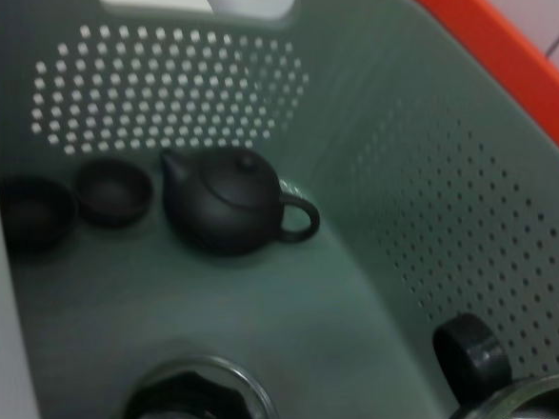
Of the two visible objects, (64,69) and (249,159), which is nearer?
(64,69)

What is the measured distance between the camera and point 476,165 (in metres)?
0.32

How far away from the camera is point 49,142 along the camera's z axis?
1.075 ft

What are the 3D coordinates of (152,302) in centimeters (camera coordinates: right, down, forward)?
(-7.1, 5.2, 32.8)

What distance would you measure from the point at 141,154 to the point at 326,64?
131mm

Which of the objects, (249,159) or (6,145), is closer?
(6,145)

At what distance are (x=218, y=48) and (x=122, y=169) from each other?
95 mm

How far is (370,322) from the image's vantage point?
375mm

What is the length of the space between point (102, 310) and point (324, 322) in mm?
133

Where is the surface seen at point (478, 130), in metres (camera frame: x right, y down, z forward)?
(0.109, -0.043, 0.317)

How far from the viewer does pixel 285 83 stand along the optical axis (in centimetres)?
37.4

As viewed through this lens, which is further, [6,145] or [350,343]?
[350,343]

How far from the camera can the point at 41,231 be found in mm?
314

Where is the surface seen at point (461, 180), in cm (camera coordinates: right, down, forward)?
(10.4, -1.7, 32.9)

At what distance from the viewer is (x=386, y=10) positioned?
0.34m

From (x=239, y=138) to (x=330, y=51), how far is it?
0.08 m

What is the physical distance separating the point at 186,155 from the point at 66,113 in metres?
0.08

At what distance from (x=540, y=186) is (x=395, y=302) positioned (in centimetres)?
12.8

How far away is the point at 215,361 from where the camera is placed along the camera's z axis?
313 millimetres

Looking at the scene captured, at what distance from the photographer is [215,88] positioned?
1.176ft

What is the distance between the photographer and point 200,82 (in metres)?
0.35
